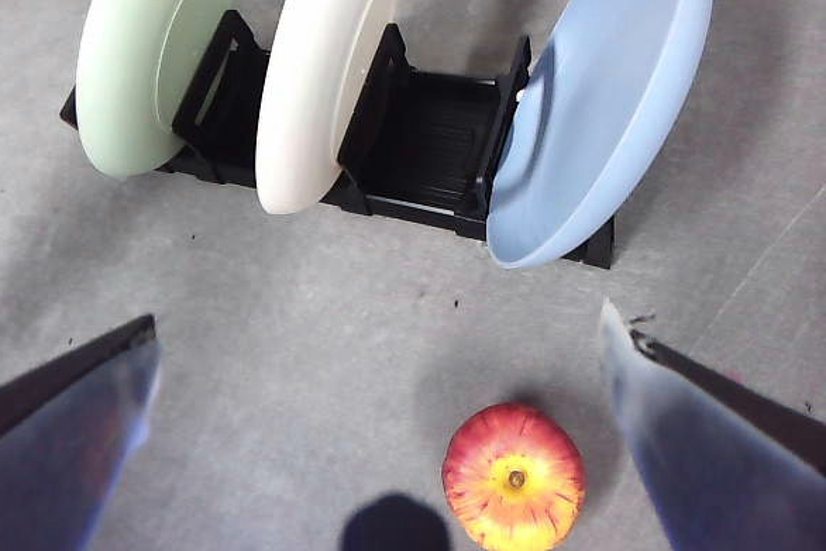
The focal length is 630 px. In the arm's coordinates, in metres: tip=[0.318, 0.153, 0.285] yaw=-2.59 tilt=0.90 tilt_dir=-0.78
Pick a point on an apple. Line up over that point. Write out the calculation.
Apple: pixel (513, 479)
Going straight down, the gripper lands at: (500, 459)
Offset right in the image ≈ 0.005 m
Offset up in the image ≈ -0.009 m
Image right, in the arm's axes = (cos(yaw), sin(yaw)) = (cos(-2.59), sin(-2.59)) = (-0.852, -0.524)
Image up, in the arm's axes = (-sin(yaw), cos(yaw)) = (0.524, -0.852)
Move = offset right × image right + offset up × image up = 0.005 × (-0.852, -0.524) + (-0.009) × (0.524, -0.852) = (-0.009, 0.005) m
New position = tip + move = (0.318, 0.153) + (-0.009, 0.005) = (0.309, 0.158) m
Distance to move = √((-0.009)² + 0.005²) = 0.010 m
Lined up to begin with (within 0.02 m)? 0.010 < 0.02, so yes
